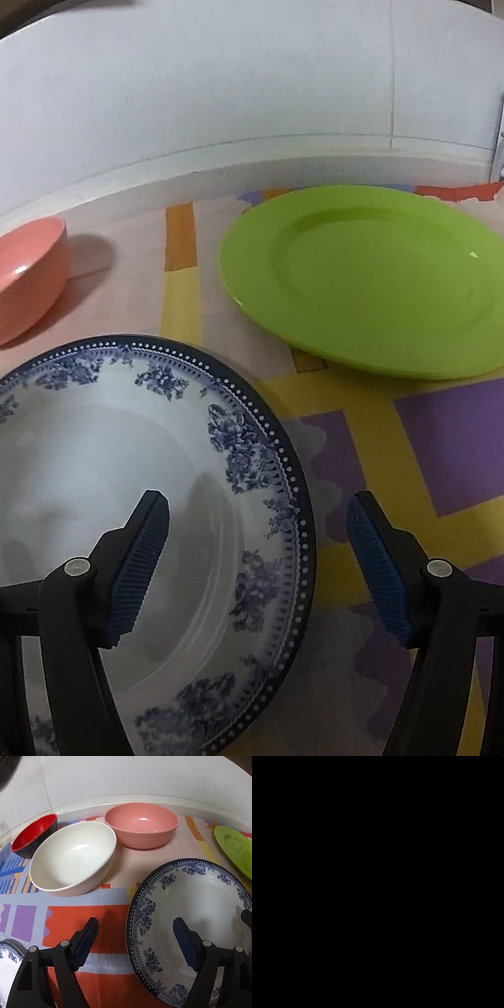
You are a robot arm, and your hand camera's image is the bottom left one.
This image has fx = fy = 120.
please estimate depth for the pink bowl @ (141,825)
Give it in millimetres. 219
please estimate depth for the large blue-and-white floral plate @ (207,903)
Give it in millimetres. 138
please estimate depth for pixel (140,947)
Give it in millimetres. 107
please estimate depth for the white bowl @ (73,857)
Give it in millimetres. 185
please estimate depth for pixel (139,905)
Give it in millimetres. 132
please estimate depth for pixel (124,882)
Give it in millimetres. 165
